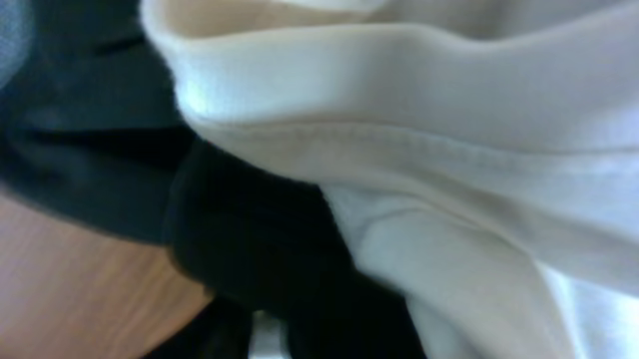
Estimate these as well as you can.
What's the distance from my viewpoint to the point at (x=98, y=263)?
150 mm

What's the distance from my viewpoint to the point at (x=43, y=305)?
165 mm

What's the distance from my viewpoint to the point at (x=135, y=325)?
144 mm

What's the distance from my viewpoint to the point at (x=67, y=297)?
158 mm

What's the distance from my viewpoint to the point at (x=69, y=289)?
157 mm

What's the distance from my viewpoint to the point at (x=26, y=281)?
170 mm

